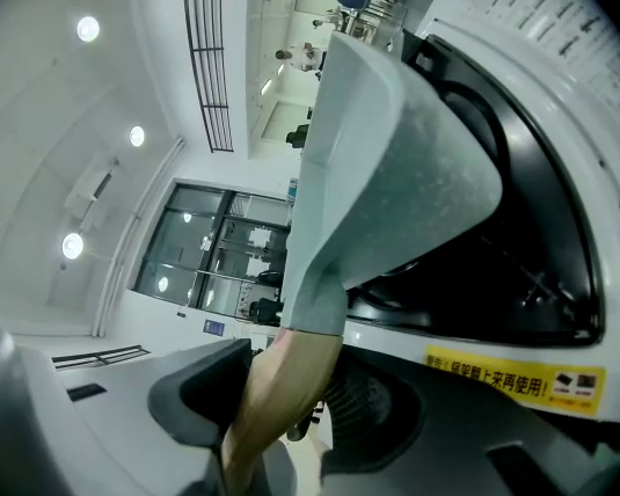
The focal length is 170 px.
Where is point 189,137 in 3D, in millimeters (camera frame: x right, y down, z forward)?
(-3519, -3416, 4043)

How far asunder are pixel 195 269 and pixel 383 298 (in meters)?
4.65

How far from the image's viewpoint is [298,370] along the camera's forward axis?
0.07 meters

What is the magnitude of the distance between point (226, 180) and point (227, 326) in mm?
3786

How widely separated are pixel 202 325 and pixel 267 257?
2.23 metres

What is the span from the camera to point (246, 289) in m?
3.89

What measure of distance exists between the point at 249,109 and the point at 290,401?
17.347 feet

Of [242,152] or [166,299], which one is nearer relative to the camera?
[166,299]

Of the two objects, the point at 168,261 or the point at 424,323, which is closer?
the point at 424,323

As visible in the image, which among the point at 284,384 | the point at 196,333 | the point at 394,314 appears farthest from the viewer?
the point at 196,333

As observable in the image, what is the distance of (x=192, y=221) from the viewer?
162.52 inches

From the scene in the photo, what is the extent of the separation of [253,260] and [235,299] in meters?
1.07

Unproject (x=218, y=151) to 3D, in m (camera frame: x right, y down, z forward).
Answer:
(-2.756, -3.052, 4.594)

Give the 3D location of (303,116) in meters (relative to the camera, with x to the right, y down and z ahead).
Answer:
(-0.129, -4.340, 5.035)

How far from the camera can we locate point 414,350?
94mm

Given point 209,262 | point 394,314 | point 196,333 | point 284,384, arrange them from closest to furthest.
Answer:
1. point 284,384
2. point 394,314
3. point 196,333
4. point 209,262

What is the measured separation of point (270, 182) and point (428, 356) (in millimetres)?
4957

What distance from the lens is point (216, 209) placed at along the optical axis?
14.445ft

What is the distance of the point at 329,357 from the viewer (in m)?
0.07

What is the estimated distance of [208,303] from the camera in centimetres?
359.9

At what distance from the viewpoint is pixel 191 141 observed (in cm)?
421.2

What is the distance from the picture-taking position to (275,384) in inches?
2.44

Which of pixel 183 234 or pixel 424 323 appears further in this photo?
pixel 183 234
